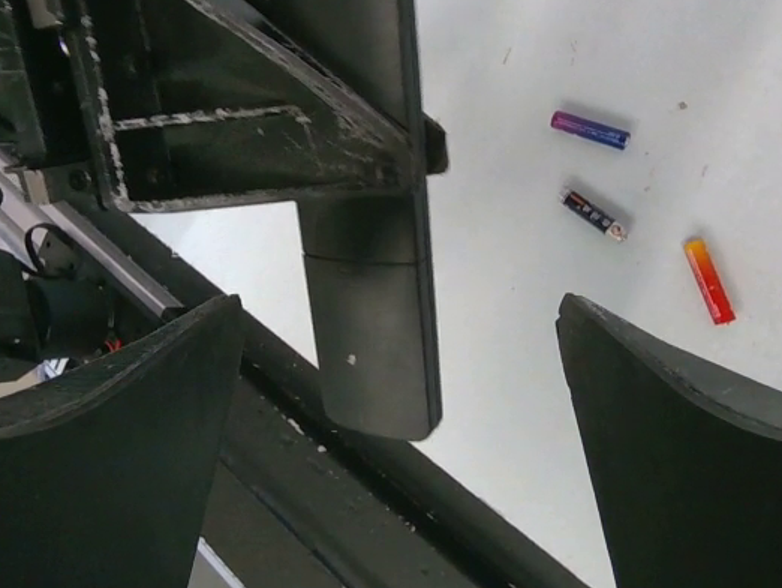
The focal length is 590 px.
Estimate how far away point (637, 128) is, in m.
0.317
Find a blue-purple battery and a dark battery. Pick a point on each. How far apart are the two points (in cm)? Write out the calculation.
Blue-purple battery: at (565, 122), depth ≈ 32.6 cm
Dark battery: at (571, 200), depth ≈ 32.2 cm
Offset across the image ≈ 4.4 cm
Depth offset = 32.6 - 32.2 = 0.4 cm
Total distance = √(offset across the image² + depth offset²) = √(4.4² + 0.4²) = 4.4 cm
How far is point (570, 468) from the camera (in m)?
0.319
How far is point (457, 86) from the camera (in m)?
0.367
